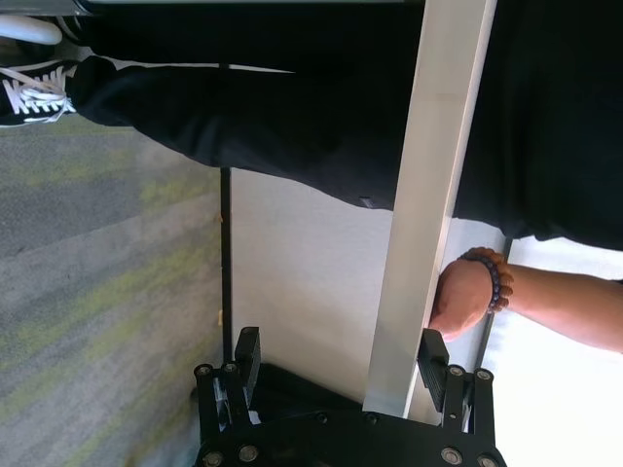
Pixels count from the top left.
Find the distance between the surface at (138, 335) and the surface at (240, 197).
Options: 0.574m | 1.255m
Answer: 0.574m
distance camera the surface at (171, 421)
Options: 1.356m | 0.729m
Answer: 1.356m
How far from the surface at (97, 372) is the surface at (394, 124)?
Options: 0.979m | 4.140m | 0.476m | 2.014m
Answer: 0.979m
In this picture, how far from the camera is the surface at (240, 197)?
Options: 1.404m | 0.936m
Answer: 1.404m
